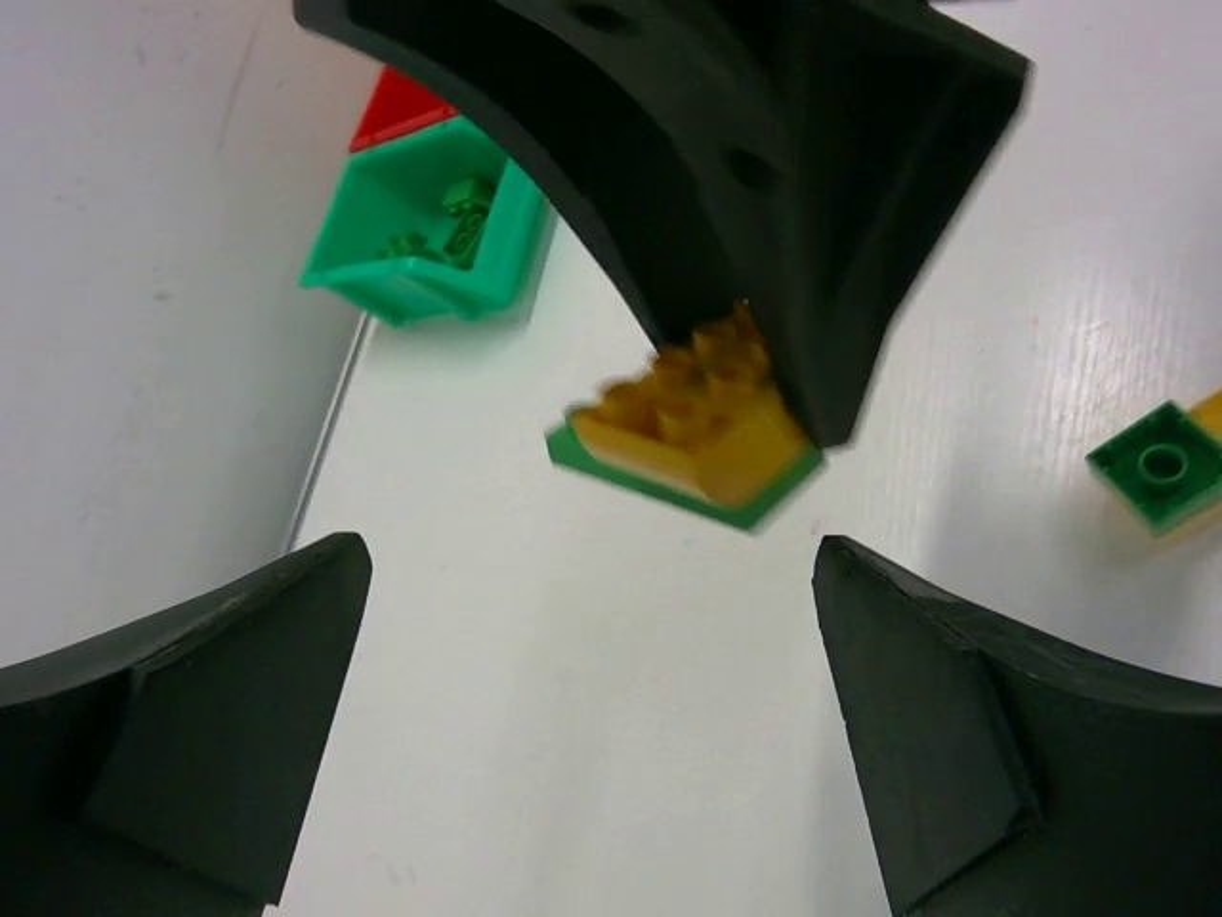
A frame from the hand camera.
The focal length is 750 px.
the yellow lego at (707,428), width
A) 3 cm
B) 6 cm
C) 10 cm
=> A) 3 cm
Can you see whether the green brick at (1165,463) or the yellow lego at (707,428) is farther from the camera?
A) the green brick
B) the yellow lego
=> A) the green brick
